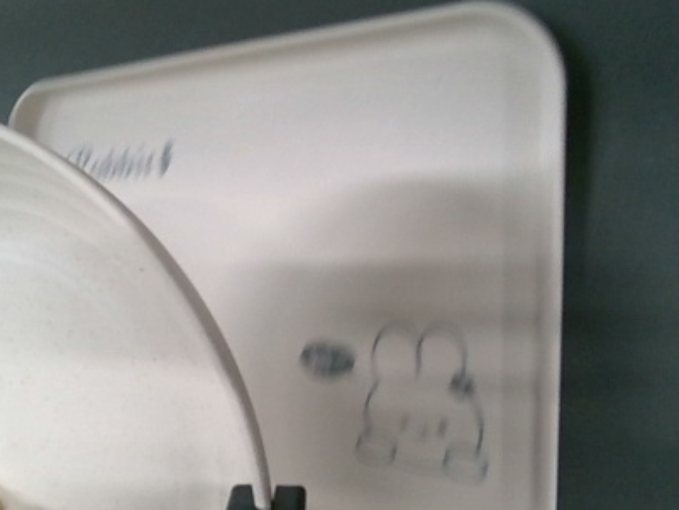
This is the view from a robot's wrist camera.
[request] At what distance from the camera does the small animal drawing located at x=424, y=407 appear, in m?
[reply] approx. 0.277 m
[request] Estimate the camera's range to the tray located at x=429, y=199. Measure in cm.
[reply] approx. 26.8 cm
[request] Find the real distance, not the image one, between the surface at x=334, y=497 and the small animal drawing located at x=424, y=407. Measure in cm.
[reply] approx. 6.7 cm
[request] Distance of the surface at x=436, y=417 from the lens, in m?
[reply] approx. 0.275 m
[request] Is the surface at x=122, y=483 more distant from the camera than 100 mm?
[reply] yep
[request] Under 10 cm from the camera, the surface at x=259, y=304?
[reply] nope
